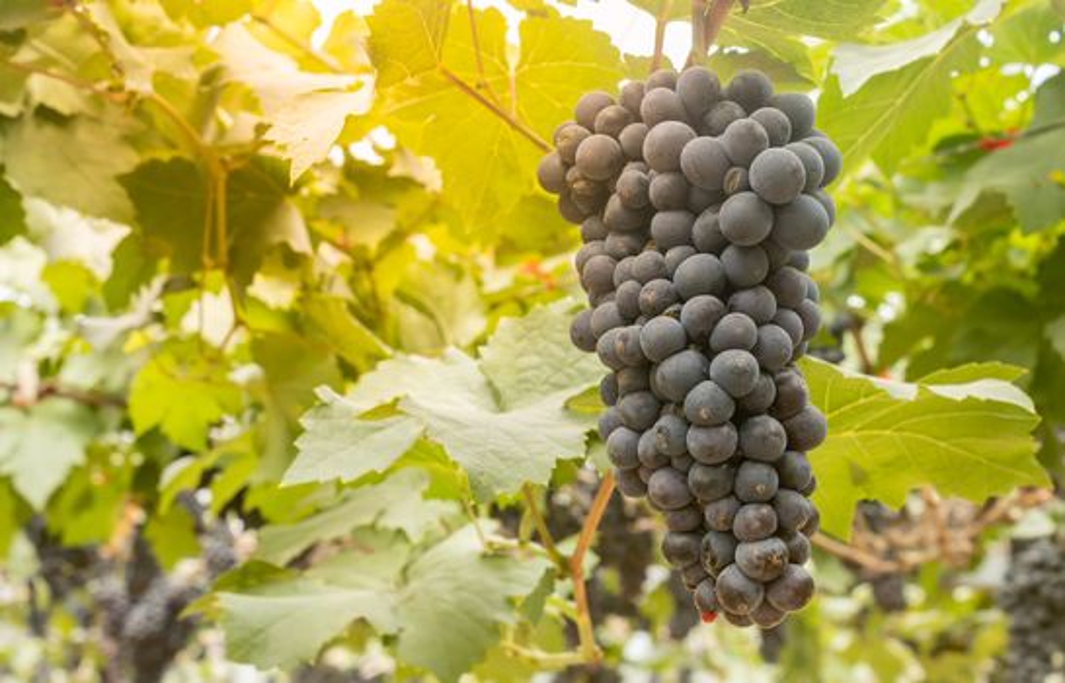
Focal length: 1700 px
Q: distance between the leaf stem at 580,570 and the green grape leaf at 494,401? A rough figure will do. Tell me briefly.
Around 3 inches, point to point.
How far is the leaf stem at 580,570 from me, looking through this camera? A rough figure will do. Tell me briefly.
Close to 29 inches.
Is the green grape leaf at 494,401 nearer than 12 inches to the camera or not? Return a boolean.
False
